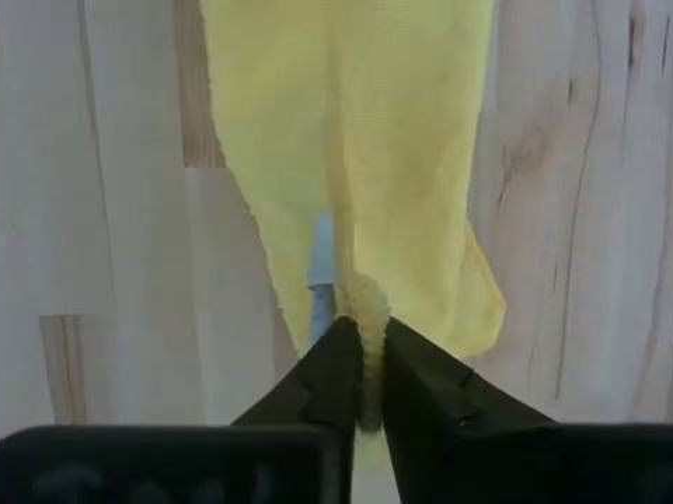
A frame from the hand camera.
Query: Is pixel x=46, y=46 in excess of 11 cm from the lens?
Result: Yes.
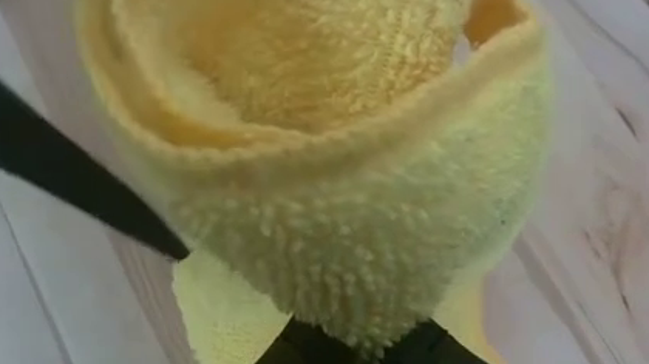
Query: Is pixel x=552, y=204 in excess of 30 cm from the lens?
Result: No.
